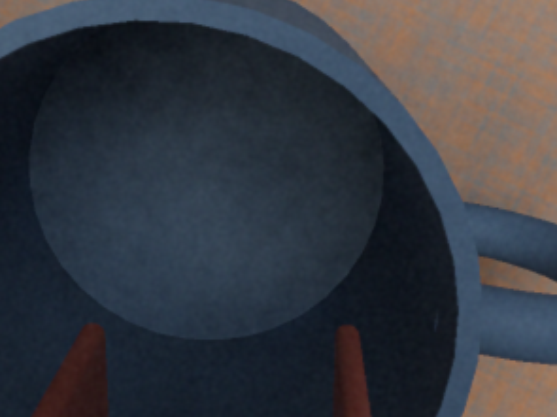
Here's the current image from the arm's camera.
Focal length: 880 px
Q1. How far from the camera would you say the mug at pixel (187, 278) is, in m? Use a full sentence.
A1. The mug at pixel (187, 278) is at a depth of 0.190 metres.

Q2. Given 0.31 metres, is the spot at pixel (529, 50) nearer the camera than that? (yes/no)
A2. yes

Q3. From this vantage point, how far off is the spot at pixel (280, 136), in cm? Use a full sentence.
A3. Seen from the camera, the spot at pixel (280, 136) lies at a depth of 18.2 centimetres.

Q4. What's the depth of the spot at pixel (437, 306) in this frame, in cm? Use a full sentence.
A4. Measured from the camera, the spot at pixel (437, 306) is 12.3 centimetres away.

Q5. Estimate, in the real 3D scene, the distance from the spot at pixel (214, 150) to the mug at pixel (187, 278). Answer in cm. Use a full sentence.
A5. From the spot at pixel (214, 150) to the mug at pixel (187, 278) it is 2.9 centimetres.

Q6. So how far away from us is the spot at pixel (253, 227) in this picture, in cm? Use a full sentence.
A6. The camera is separated from the spot at pixel (253, 227) by 18.7 centimetres.

